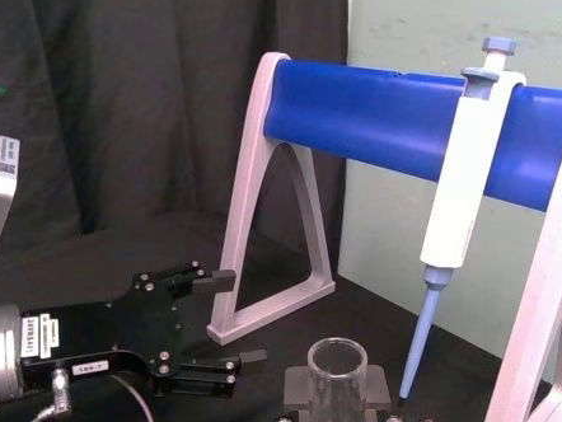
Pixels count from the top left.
Is the distance from the camera to the spot at (92, 196) greater than the distance to the spot at (497, 88)?
yes
What is the distance between the camera and the spot at (313, 85)?
41.7 centimeters
Tell me which of the spot at (497, 266) and the spot at (83, 362) is more distant from the lens.
the spot at (497, 266)
I'd like the distance from the camera to the spot at (4, 148).
23.0 centimeters
How far off is the spot at (146, 71) from whoever took this picture?
73.4 centimeters
Say how far the spot at (146, 71) is from the spot at (83, 362).
52.3 centimeters
